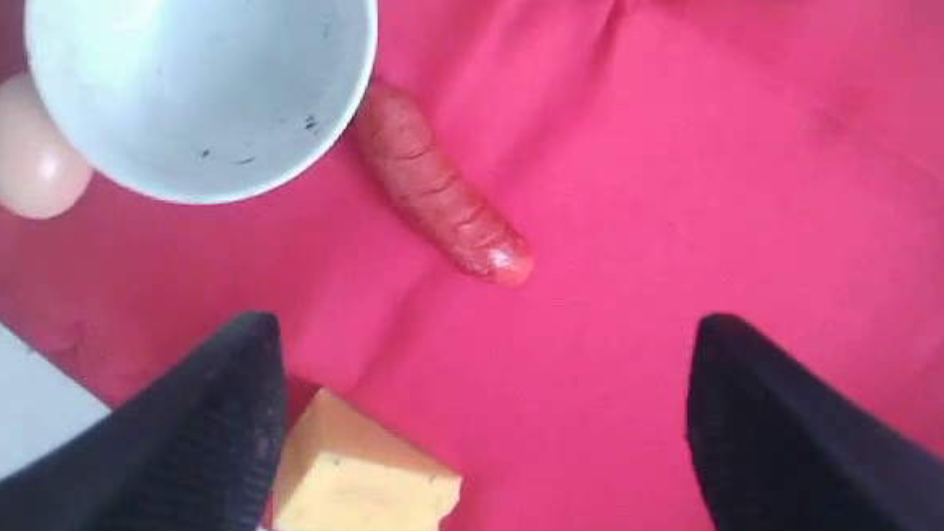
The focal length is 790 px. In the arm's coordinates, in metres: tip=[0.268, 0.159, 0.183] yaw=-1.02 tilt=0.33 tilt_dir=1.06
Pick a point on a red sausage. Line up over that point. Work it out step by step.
Red sausage: at (402, 155)
Where the gripper would land: (559, 200)
Offset right in the picture ≈ -0.059 m
Offset up in the picture ≈ 0.017 m
Picture right, in the arm's axes = (cos(yaw), sin(yaw)) = (cos(-1.02), sin(-1.02)) = (0.523, -0.852)
Picture up, in the arm's axes = (-sin(yaw), cos(yaw)) = (0.852, 0.523)
Move = offset right · picture right + offset up · picture up = -0.059 · (0.523, -0.852) + 0.017 · (0.852, 0.523) = (-0.016, 0.059) m
New position = tip + move = (0.268, 0.159) + (-0.016, 0.059) = (0.252, 0.218) m
Length of the move = √((-0.016)² + 0.059²) = 0.061 m
Lined up before moving (within 0.02 m)? 0.061 ≥ 0.02, so no
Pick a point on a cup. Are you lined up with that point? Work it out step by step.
Cup: at (202, 4)
Where the gripper would land: (559, 200)
Offset right in the picture ≈ -0.147 m
Offset up in the picture ≈ 0.075 m
Picture right, in the arm's axes = (cos(yaw), sin(yaw)) = (cos(-1.02), sin(-1.02)) = (0.523, -0.852)
Picture up, in the arm's axes = (-sin(yaw), cos(yaw)) = (0.852, 0.523)
Move = offset right · picture right + offset up · picture up = -0.147 · (0.523, -0.852) + 0.075 · (0.852, 0.523) = (-0.013, 0.164) m
New position = tip + move = (0.268, 0.159) + (-0.013, 0.164) = (0.255, 0.323) m
Length of the move = √((-0.013)² + 0.164²) = 0.165 m
Lined up (within 0.02 m)? 0.165 ≥ 0.02, so no
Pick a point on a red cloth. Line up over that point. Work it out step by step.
Red cloth: at (701, 144)
Where the gripper would land: (559, 200)
Offset right in the picture ≈ 0.053 m
Offset up in the picture ≈ 0.024 m
Picture right, in the arm's axes = (cos(yaw), sin(yaw)) = (cos(-1.02), sin(-1.02)) = (0.523, -0.852)
Picture up, in the arm's axes = (-sin(yaw), cos(yaw)) = (0.852, 0.523)
Move = offset right · picture right + offset up · picture up = 0.053 · (0.523, -0.852) + 0.024 · (0.852, 0.523) = (0.048, -0.033) m
New position = tip + move = (0.268, 0.159) + (0.048, -0.033) = (0.316, 0.126) m
Length of the move = √(0.048² + (-0.033)²) = 0.058 m
Lined up before moving (within 0.02 m)? 0.058 ≥ 0.02, so no
